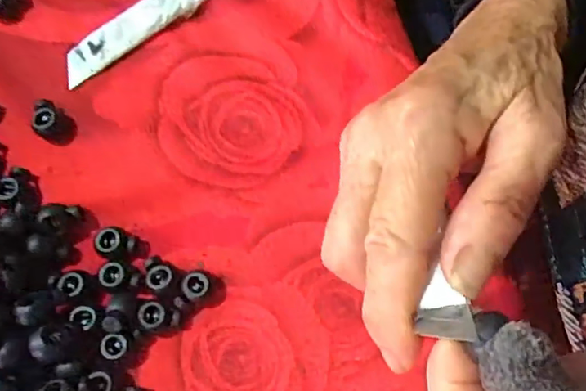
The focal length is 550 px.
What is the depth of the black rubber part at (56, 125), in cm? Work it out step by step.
Endpoints: (33, 106), (75, 137)
Physical size ~ 2.5 cm
Size in the image = sqrt((75 - 33)**2 + (137 - 106)**2) = 52 px
Distance = focal length * physical size / size in the image = 550 * 2.5 / 52 = 26.4 cm
